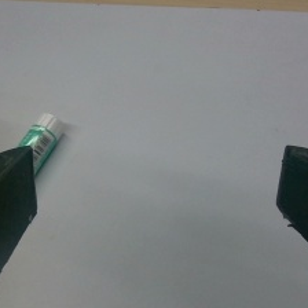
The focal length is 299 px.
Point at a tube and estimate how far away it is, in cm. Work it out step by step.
Location: (44, 138)
Endpoints: (26, 132), (52, 150)
Size in pixels = √((52 − 26)² + (150 − 132)²) = 32 px
Actual size ≈ 2.6 cm
Depth = focal length × actual size / size in pixels = 299 × 2.6 / 32 = 24.3 cm
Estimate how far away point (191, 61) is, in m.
0.296
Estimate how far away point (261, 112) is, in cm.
24.6
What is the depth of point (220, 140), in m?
0.236
